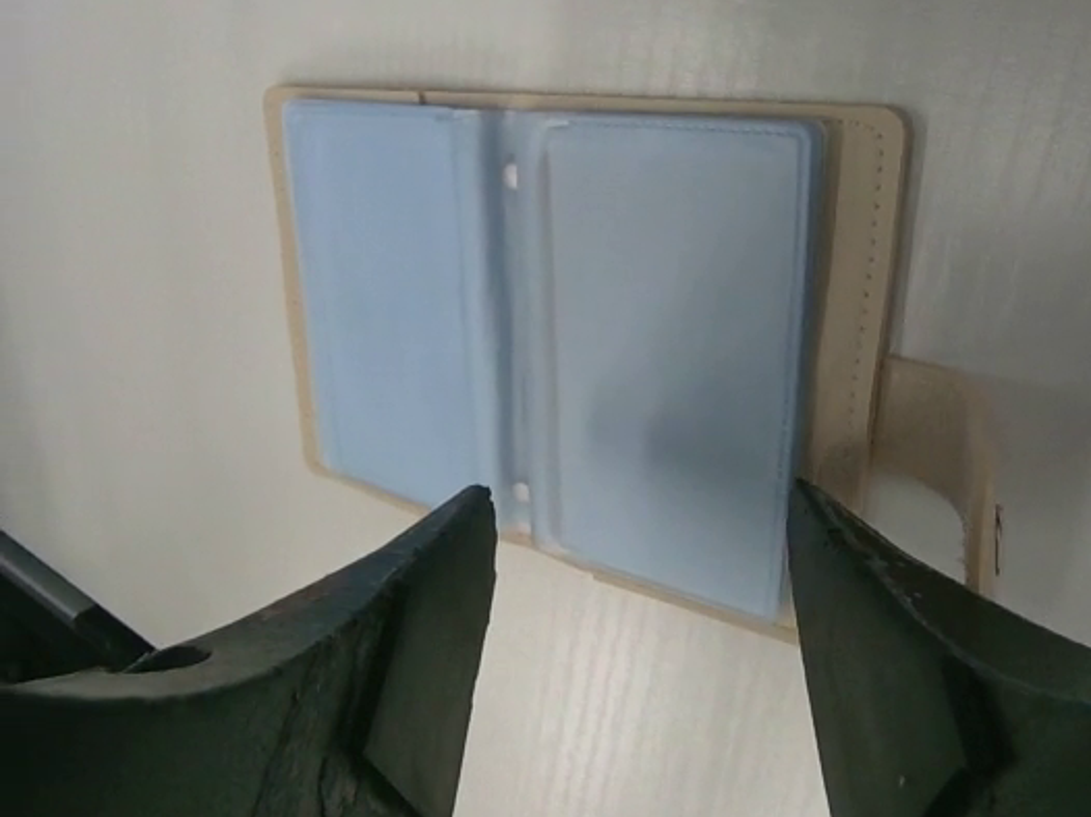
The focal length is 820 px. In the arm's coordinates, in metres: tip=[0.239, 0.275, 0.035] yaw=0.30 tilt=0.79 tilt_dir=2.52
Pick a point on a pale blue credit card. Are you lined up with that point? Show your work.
Pale blue credit card: at (673, 347)
Where the gripper would land if lowered straight down: (699, 467)
Gap right in the picture ≈ -0.006 m
Gap up in the picture ≈ 0.024 m
Picture right, in the arm's axes = (cos(yaw), sin(yaw)) = (cos(0.30), sin(0.30)) = (0.955, 0.296)
Picture up, in the arm's axes = (-sin(yaw), cos(yaw)) = (-0.296, 0.955)
Move = gap right × picture right + gap up × picture up = -0.006 × (0.955, 0.296) + 0.024 × (-0.296, 0.955) = (-0.013, 0.021) m
Target = tip + move = (0.239, 0.275) + (-0.013, 0.021) = (0.226, 0.296) m
Length of the move = √((-0.013)² + 0.021²) = 0.025 m
Lined up (within 0.02 m)? 0.025 ≥ 0.02, so no
